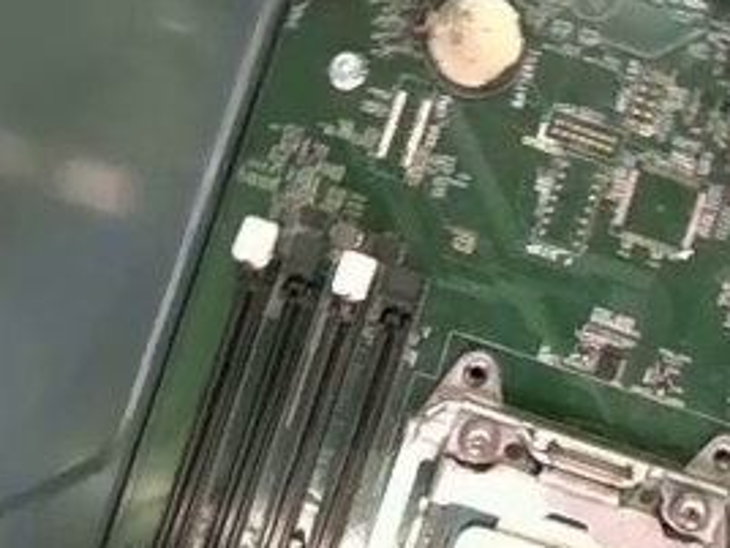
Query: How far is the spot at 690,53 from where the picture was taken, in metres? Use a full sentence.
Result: The estimated depth of the spot at 690,53 from the camera is 0.223 m.
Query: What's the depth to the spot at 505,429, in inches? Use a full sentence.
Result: The spot at 505,429 has a depth from the camera of 8.7 in.
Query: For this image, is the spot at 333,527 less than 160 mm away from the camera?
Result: No.
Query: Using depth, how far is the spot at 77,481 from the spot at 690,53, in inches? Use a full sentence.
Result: The distance separating the spot at 77,481 and the spot at 690,53 is roughly 5.9 in.
